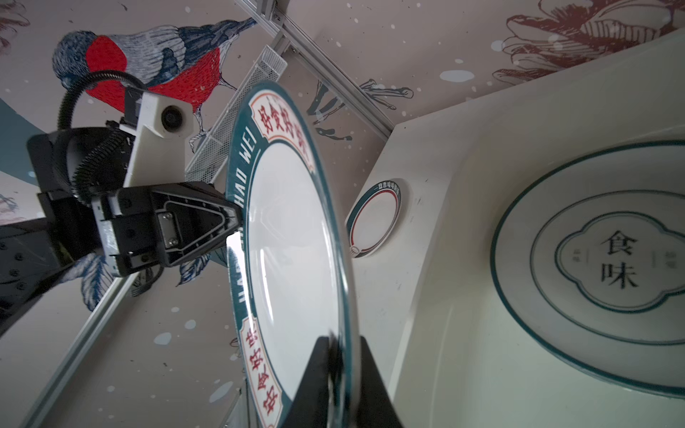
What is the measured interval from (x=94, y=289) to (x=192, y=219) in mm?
508

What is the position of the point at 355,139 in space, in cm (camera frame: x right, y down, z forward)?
(4.3, -19.6, 71.1)

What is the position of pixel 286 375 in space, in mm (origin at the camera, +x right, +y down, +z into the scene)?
(-33, 91, 142)

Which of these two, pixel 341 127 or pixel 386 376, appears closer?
pixel 386 376

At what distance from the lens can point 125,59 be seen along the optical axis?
49.1 centimetres

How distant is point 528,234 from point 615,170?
0.084 meters

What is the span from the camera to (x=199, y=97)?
21.59 inches

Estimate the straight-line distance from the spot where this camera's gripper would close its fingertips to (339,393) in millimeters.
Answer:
27

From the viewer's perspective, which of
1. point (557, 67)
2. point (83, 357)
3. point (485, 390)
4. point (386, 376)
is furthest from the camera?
point (83, 357)

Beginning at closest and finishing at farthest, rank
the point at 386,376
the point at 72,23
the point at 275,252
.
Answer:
1. the point at 275,252
2. the point at 386,376
3. the point at 72,23

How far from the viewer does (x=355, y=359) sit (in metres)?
0.064

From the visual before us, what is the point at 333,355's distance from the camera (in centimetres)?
8.1

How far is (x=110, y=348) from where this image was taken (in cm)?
53.0

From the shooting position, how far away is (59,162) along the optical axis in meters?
0.223

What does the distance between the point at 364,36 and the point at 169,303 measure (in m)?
0.715

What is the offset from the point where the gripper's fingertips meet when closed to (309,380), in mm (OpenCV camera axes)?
(-8, -4, -24)

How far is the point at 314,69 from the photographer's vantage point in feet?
2.068

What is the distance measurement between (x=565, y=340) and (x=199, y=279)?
0.662m

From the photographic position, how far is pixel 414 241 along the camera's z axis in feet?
1.332

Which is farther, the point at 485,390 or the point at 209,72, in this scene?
the point at 209,72

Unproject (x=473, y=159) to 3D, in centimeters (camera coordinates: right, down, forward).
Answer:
(15.1, -5.5, 27.5)

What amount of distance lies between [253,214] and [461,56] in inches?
17.80

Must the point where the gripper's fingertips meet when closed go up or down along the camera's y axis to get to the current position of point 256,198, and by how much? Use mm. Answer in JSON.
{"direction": "up", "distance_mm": 59}

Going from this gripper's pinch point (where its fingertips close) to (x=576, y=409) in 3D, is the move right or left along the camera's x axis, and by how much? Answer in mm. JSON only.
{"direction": "right", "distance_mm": 177}

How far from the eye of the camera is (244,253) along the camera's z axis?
20.6cm

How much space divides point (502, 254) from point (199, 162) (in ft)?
1.886

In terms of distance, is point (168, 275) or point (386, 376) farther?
point (168, 275)
